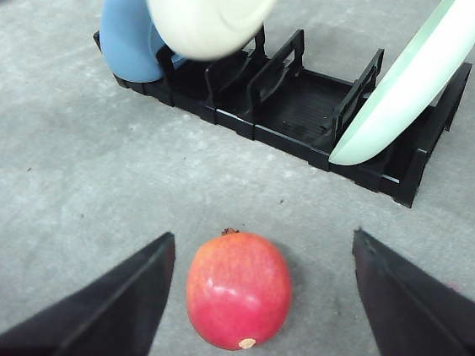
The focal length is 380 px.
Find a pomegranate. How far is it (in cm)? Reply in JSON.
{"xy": [239, 288], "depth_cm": 25.1}
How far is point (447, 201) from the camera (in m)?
0.347
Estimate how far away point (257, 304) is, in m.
0.252
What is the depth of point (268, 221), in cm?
35.7
